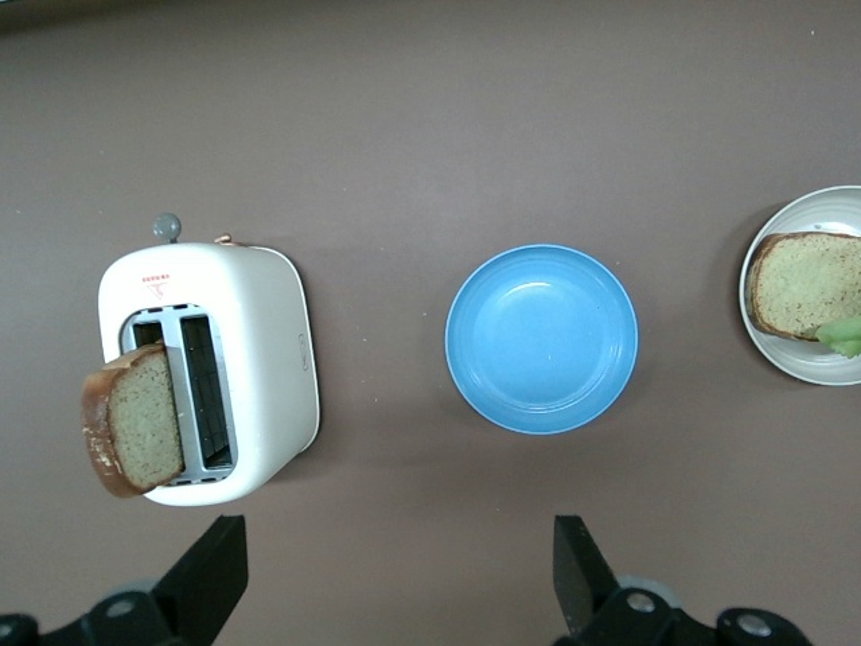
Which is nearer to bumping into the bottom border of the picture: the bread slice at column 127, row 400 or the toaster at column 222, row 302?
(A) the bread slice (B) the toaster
A
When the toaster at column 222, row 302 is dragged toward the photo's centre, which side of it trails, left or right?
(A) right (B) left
B
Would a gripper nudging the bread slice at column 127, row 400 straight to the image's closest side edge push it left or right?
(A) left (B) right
A
